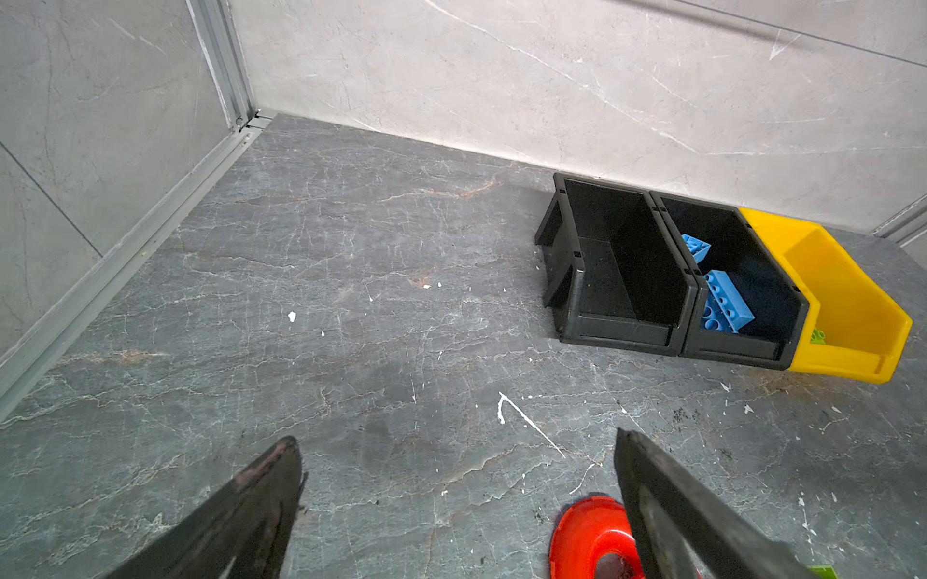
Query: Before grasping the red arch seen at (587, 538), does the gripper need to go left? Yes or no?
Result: No
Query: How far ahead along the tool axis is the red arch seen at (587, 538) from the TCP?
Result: 0.06 metres
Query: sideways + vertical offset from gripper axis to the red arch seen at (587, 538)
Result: 0.09 metres right / 0.17 metres down
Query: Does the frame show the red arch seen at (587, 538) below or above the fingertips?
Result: Below
